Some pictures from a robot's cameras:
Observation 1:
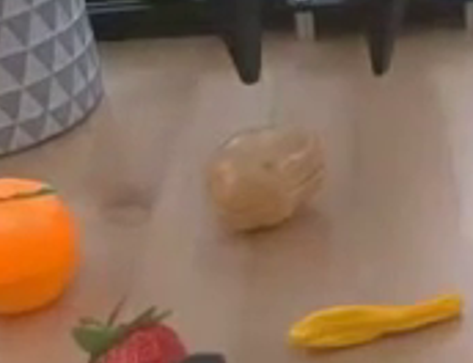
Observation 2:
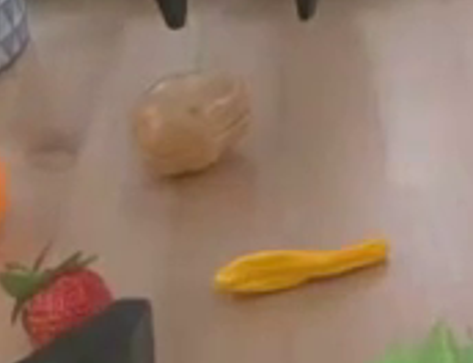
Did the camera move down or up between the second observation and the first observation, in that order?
Up
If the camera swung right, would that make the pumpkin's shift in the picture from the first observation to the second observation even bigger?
Yes
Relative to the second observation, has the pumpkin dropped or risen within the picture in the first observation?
Dropped
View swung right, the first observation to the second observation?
Yes
